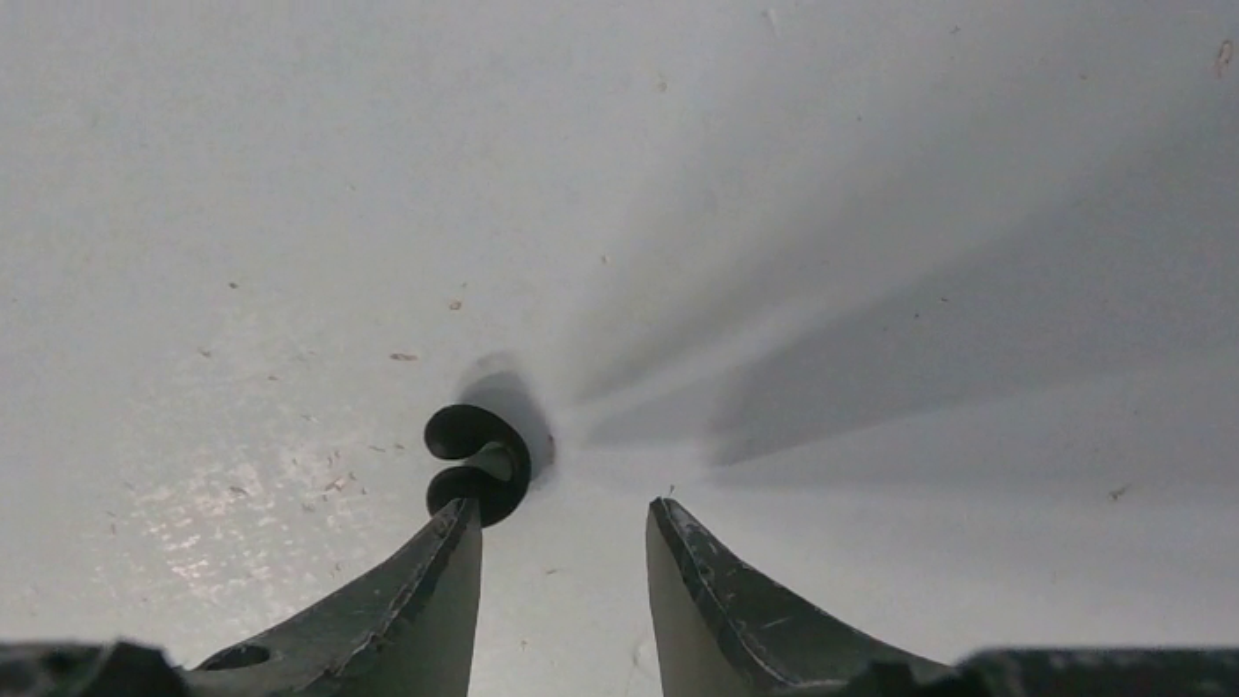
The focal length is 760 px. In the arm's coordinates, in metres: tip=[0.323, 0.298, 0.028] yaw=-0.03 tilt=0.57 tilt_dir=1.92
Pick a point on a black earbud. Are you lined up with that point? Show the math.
Black earbud: at (474, 439)
Spot straight below the gripper: (580, 480)
Offset right in the image ≈ -0.021 m
Offset up in the image ≈ 0.010 m
Image right, in the arm's axes = (cos(yaw), sin(yaw)) = (cos(-0.03), sin(-0.03)) = (1.000, -0.030)
Image up, in the arm's axes = (-sin(yaw), cos(yaw)) = (0.030, 1.000)
Move = offset right × image right + offset up × image up = -0.021 × (1.000, -0.030) + 0.010 × (0.030, 1.000) = (-0.021, 0.011) m
Goal = tip + move = (0.323, 0.298) + (-0.021, 0.011) = (0.302, 0.309) m
Distance to move = √((-0.021)² + 0.011²) = 0.024 m
Lined up (within 0.02 m)? 0.024 ≥ 0.02, so no
